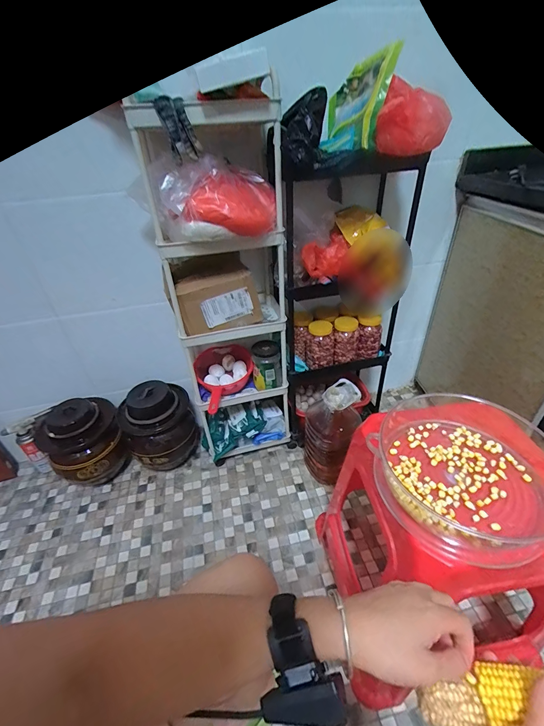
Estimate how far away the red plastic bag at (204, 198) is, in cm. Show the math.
Opposite edges: (153, 198), (275, 198)
Physical span ≈ 25.7 cm
Span in pixels = 275 − 153 = 122 px
Focal length ≈ 320 px
Depth = focal length × physical span / span in pixels = 320 × 25.7 / 122 = 67.4 cm
